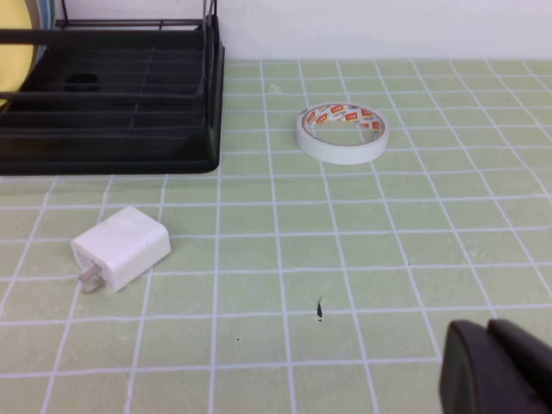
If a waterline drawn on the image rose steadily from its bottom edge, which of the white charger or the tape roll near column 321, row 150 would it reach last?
the tape roll
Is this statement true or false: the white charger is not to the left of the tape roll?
false
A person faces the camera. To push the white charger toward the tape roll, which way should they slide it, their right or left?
left
